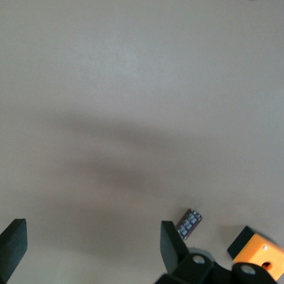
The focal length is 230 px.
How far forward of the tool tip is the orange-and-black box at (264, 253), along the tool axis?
25.6 cm or so.
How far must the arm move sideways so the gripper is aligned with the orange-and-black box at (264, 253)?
31.2 cm to the right, approximately.
